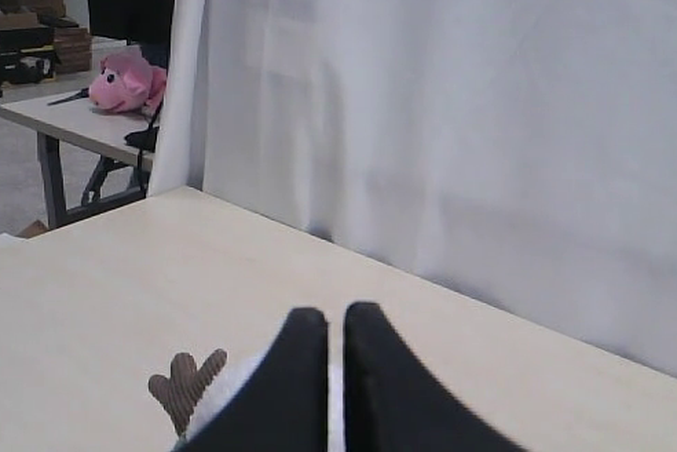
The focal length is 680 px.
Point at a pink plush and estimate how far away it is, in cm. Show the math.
Pixel: (127, 86)
Endpoints: (116, 111), (142, 58)
Apparent size = √((142 - 116)² + (111 - 58)²) = 59 px
Real size ≈ 11.2 cm
Depth = focal length · real size / apparent size = 680 · 11.2 / 59 = 129.1 cm
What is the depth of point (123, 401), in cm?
61.2
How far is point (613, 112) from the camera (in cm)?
68.5
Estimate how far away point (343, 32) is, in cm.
81.3
